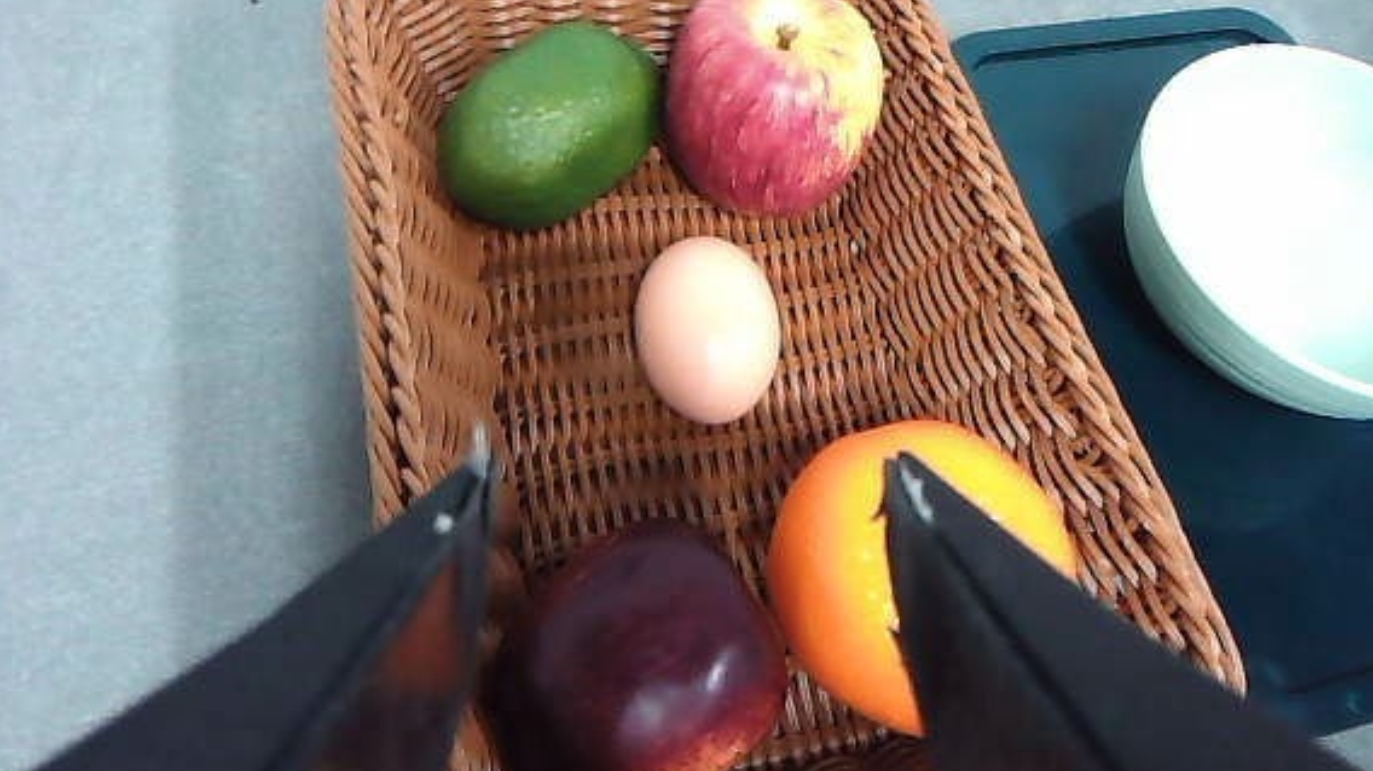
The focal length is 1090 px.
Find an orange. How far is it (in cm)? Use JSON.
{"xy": [827, 566], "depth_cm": 26.9}
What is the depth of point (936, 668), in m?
0.10
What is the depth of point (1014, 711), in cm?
8.7
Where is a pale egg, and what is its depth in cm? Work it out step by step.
Location: (709, 329)
Edges: (707, 238), (707, 421)
Size in pixels = 421 - 238 = 183 px
Real size ≈ 5.6 cm
Depth = focal length × real size / size in pixels = 1090 × 5.6 / 183 = 33.4 cm
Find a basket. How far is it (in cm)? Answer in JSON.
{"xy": [924, 305], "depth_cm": 35.5}
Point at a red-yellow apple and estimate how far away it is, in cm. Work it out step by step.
Location: (774, 95)
Edges: (668, 97), (881, 97)
Size in pixels = 881 - 668 = 213 px
Real size ≈ 6.7 cm
Depth = focal length × real size / size in pixels = 1090 × 6.7 / 213 = 34.3 cm
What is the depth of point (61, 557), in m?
0.30
